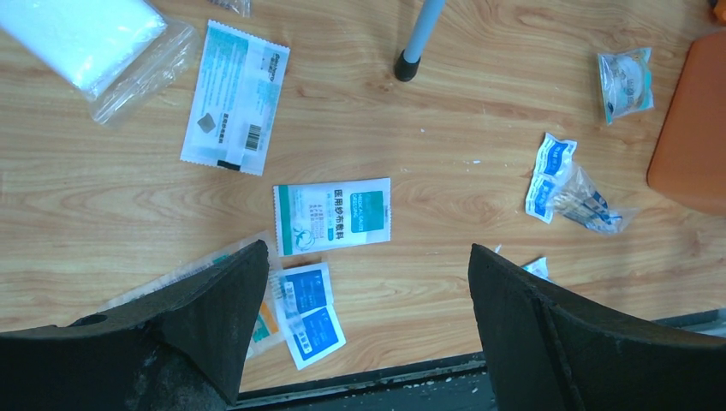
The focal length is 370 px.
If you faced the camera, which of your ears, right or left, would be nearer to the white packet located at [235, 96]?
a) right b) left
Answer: a
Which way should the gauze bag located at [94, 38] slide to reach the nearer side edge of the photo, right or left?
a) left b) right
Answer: a
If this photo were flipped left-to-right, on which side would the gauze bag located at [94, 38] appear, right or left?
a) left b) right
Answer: b
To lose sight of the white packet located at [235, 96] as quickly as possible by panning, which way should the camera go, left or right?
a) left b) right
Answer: b
